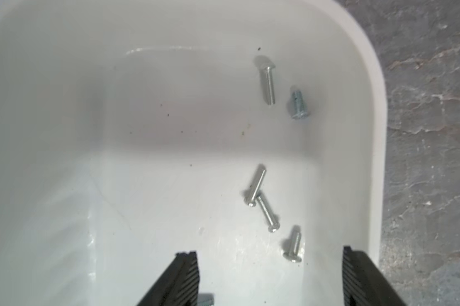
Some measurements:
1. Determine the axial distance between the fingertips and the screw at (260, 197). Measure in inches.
2.7 inches
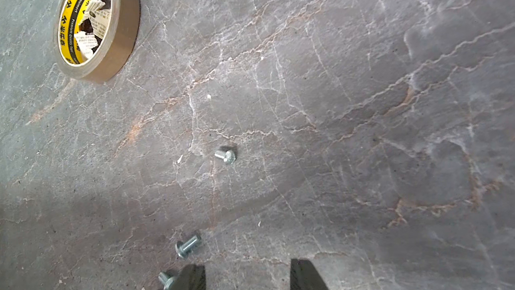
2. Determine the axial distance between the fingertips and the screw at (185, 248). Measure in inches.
2.6 inches
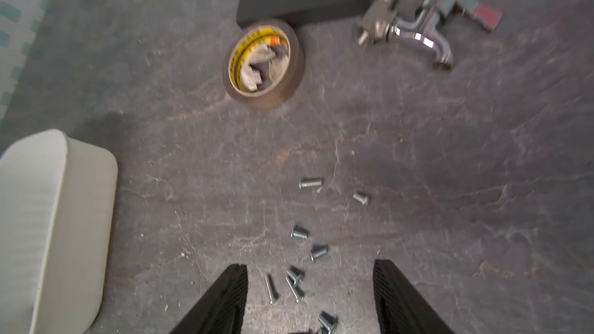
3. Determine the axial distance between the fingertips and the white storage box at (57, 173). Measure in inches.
6.3 inches
